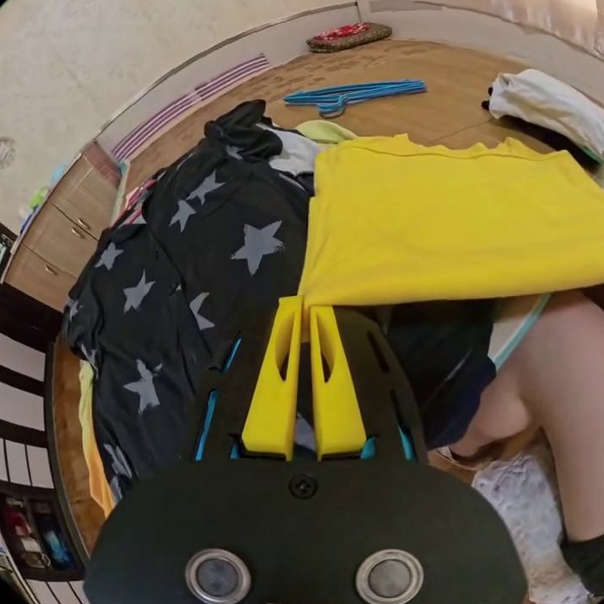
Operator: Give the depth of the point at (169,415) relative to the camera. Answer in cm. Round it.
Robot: 25 cm
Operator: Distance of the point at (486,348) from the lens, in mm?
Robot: 186 mm
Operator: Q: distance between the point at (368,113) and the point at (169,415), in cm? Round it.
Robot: 79 cm
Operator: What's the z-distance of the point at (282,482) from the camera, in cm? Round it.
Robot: 5 cm
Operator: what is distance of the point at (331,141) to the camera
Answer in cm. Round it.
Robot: 41 cm
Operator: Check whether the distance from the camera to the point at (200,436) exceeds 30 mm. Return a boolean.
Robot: true
